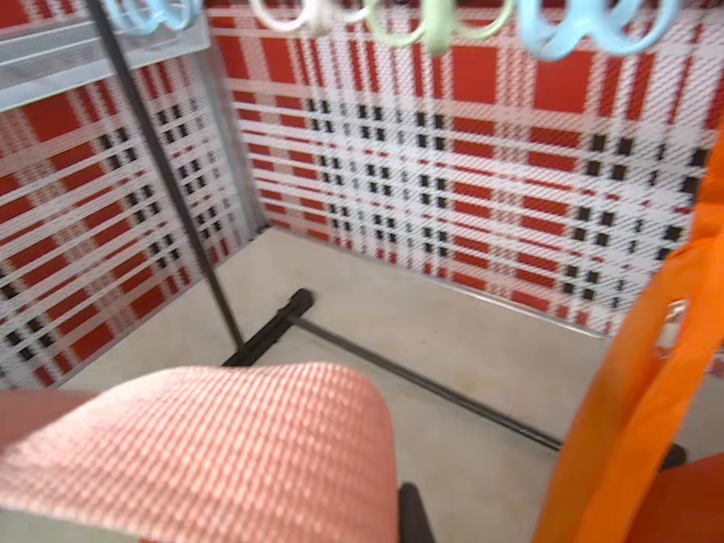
Prompt: How far are point [275, 192] and point [703, 27] from each other? I need it in millimetres.
Response: 771

Prompt: depth from camera for point [514, 206]
I need it in millimetres.
Response: 657

Prompt: From where this photo was taken, how far away is point [248, 380]? I need it in millimetres.
Response: 92

